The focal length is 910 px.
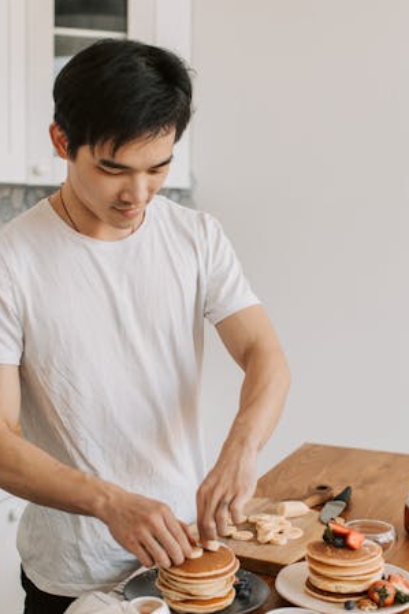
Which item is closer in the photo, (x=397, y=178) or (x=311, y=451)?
(x=311, y=451)

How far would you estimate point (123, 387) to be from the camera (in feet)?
5.24

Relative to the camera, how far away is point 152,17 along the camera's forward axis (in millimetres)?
3200

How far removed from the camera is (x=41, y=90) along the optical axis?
117 inches

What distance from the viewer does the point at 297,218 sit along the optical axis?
11.1 feet

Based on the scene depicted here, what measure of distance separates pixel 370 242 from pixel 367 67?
0.62m

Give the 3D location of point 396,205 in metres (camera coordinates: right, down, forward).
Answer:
(0.68, -0.36, 3.22)

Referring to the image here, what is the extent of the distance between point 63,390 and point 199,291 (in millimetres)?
330

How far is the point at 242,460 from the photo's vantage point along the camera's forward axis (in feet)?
4.88

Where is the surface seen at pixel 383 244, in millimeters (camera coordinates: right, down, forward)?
(638, -224, 3251)

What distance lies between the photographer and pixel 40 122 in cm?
296

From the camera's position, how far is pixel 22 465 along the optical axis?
1.41 meters

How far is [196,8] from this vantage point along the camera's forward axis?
11.3 ft

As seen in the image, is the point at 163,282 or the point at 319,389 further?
the point at 319,389

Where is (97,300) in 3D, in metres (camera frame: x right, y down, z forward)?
(-0.19, -0.01, 1.59)

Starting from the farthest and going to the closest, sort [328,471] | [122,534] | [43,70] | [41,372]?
[43,70] > [328,471] > [41,372] > [122,534]

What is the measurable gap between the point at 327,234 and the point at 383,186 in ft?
0.87

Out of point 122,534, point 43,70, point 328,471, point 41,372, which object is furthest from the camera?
point 43,70

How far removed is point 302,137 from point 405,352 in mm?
861

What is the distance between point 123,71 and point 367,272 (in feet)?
6.65

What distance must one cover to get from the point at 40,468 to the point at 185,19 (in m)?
2.41

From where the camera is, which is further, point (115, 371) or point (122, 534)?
point (115, 371)

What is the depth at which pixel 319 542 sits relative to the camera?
4.62ft
